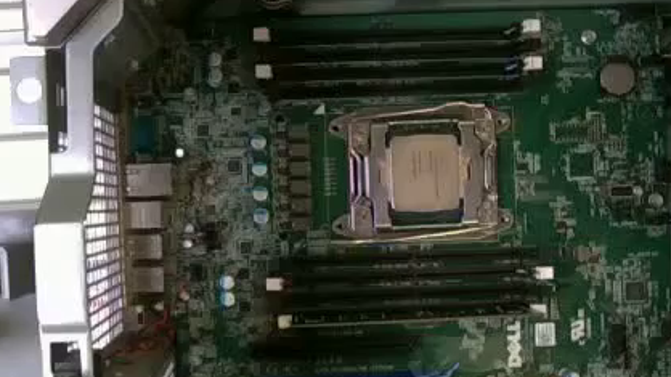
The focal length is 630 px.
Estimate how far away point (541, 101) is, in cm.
35.7
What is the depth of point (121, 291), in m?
0.319
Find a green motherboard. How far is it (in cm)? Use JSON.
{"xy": [264, 180], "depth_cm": 35.8}
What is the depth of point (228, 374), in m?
0.360
